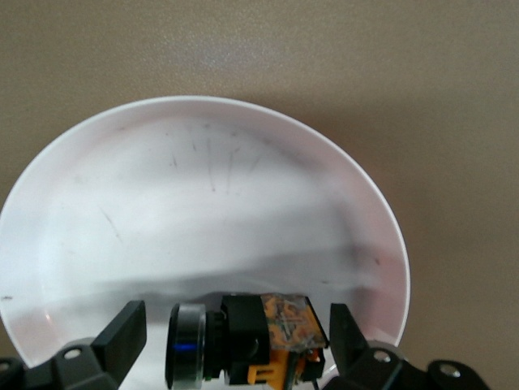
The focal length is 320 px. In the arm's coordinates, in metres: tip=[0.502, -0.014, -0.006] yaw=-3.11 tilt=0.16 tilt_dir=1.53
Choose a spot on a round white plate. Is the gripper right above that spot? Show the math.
Round white plate: at (168, 201)
Going straight down, the gripper lands at: (240, 311)
Offset right in the picture: about -0.031 m
Offset up in the picture: about 0.061 m
Picture right, in the arm's axes = (cos(yaw), sin(yaw)) = (cos(-3.11), sin(-3.11)) = (-1.000, -0.032)
Picture up, in the arm's axes = (-sin(yaw), cos(yaw)) = (0.032, -1.000)
Move = offset right * picture right + offset up * picture up = -0.031 * (-1.000, -0.032) + 0.061 * (0.032, -1.000) = (0.033, -0.060) m
New position = tip + move = (0.502, -0.014) + (0.033, -0.060) = (0.535, -0.074) m
Length of the move = sqrt(0.033^2 + (-0.060)^2) = 0.068 m
Lined up (within 0.02 m)? 0.068 >= 0.02, so no
